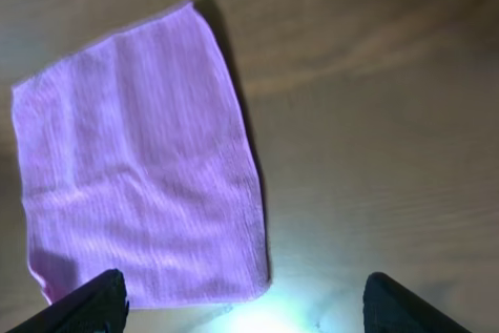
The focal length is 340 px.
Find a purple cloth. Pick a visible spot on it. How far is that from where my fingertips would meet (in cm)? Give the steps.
Where the fingertips would meet: pixel (242, 297), depth ≈ 9.5 cm
Purple cloth: pixel (142, 200), depth ≈ 35.8 cm
Ahead = object depth - fingertip depth = 35.8 - 9.5 = 26.3 cm
Right of the fingertips ≈ -10.5 cm
Down from the fingertips ≈ -0.5 cm
Distance = √(ahead² + right² + down²) = √(26.3² + (-10.5)² + (-0.5)²) = 28.3 cm
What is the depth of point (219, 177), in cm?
32.7
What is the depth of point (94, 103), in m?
0.384
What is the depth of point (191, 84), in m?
0.341
